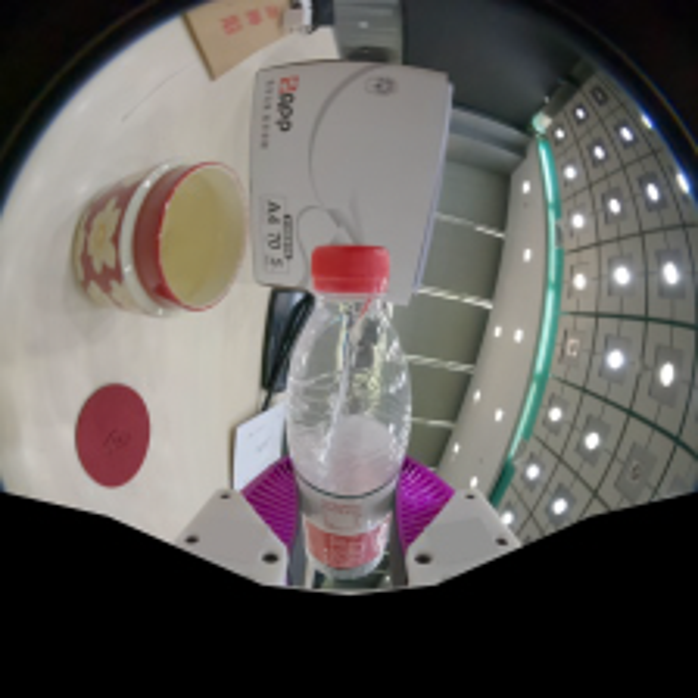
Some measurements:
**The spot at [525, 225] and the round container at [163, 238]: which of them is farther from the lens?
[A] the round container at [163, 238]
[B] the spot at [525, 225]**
[B] the spot at [525, 225]

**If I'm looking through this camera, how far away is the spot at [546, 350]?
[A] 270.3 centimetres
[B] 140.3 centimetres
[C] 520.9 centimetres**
[A] 270.3 centimetres

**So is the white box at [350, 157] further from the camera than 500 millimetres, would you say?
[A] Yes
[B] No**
[B] No

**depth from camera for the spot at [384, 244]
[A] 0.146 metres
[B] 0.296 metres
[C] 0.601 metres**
[B] 0.296 metres

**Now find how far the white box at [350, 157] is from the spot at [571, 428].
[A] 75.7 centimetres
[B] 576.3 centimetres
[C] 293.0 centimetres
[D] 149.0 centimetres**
[C] 293.0 centimetres

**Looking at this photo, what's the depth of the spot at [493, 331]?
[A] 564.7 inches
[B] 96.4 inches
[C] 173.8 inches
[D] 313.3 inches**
[C] 173.8 inches

